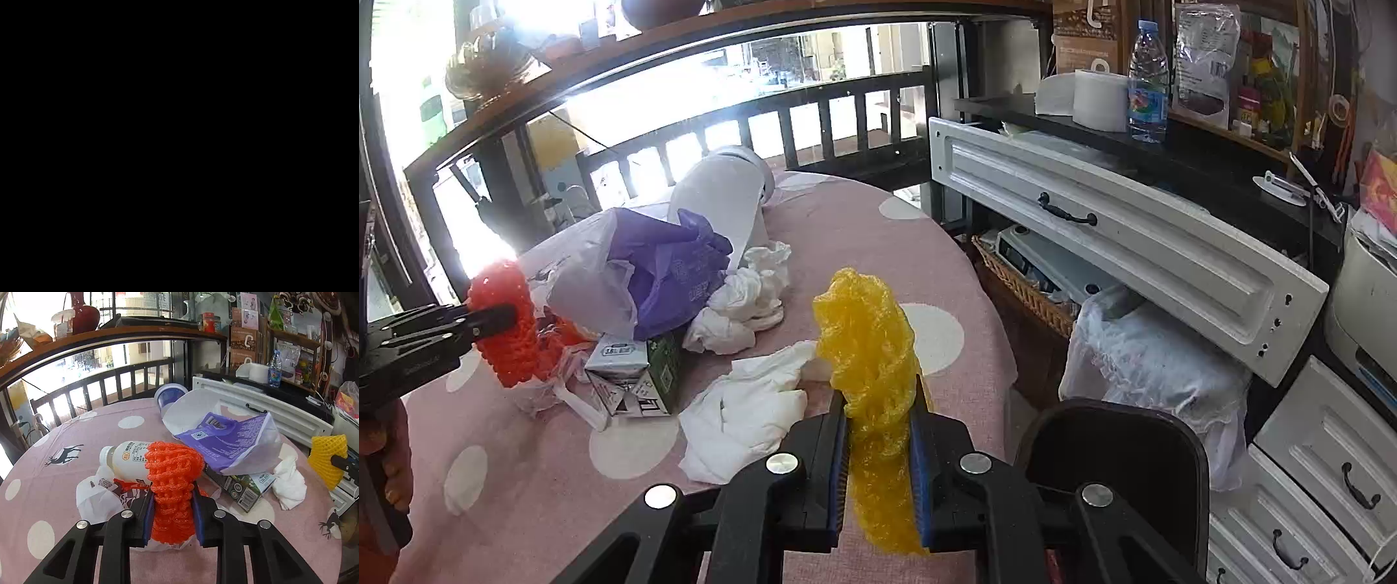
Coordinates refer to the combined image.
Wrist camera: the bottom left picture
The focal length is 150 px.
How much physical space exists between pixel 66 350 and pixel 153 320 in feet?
1.419

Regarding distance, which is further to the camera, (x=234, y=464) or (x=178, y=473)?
(x=234, y=464)

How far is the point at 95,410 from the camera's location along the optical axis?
18.58 inches

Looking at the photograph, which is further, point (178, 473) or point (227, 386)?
point (227, 386)

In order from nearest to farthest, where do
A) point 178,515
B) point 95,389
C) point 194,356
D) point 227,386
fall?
point 178,515
point 227,386
point 95,389
point 194,356

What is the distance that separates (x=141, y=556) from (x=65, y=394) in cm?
109.4

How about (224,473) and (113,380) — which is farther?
(113,380)

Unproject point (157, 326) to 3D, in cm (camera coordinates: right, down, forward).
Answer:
(-9.0, -49.8, 53.2)

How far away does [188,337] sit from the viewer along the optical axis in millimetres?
729

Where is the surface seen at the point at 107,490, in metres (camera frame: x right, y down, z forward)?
(-0.082, 0.059, 0.151)

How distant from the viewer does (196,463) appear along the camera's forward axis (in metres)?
0.112

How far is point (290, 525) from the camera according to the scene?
0.144 metres

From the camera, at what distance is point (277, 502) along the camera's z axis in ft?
0.591

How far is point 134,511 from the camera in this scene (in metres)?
0.079

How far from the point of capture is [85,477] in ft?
0.741

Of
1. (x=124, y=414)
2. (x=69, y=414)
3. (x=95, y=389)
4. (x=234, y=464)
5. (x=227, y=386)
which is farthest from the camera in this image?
(x=95, y=389)

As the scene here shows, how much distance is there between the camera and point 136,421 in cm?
38.8

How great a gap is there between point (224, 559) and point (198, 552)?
0.122 metres

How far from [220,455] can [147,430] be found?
0.230 metres

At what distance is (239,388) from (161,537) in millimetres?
716

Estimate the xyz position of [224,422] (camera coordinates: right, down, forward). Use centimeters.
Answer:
(7.4, -2.5, 23.9)

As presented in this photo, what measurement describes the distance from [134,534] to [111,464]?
15.8 centimetres

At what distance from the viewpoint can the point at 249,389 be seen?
0.643 meters
